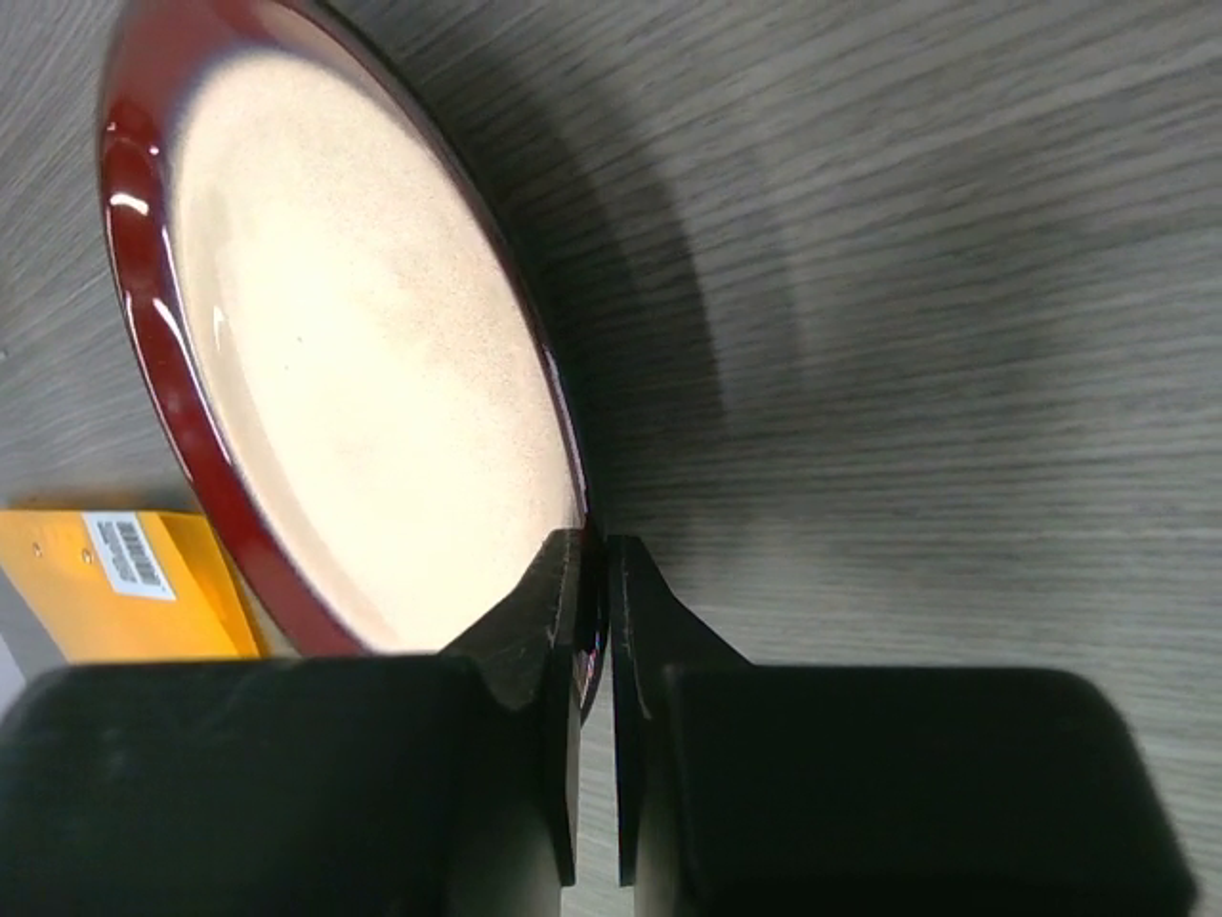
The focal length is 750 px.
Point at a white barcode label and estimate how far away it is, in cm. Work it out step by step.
Location: (121, 545)
Edges: (105, 512), (145, 597)
Apparent size = sqrt((145 - 105)^2 + (597 - 512)^2) = 94 px
Physical size: about 4.2 cm
Depth = focal length * physical size / apparent size = 750 * 4.2 / 94 = 33.5 cm
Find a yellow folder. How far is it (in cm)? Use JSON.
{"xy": [125, 587], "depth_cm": 35.0}
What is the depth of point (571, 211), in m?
0.152
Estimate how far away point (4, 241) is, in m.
0.337
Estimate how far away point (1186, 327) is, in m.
0.101
